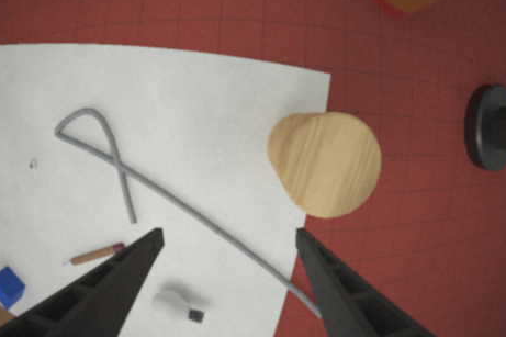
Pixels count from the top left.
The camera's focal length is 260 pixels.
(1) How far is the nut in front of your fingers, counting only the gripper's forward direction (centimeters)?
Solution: around 4.7 cm
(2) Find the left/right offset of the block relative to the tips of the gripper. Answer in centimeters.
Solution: left by 26.9 cm
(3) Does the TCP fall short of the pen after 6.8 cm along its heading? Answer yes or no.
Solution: no
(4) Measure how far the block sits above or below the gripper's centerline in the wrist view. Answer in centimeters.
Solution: down by 11.8 cm
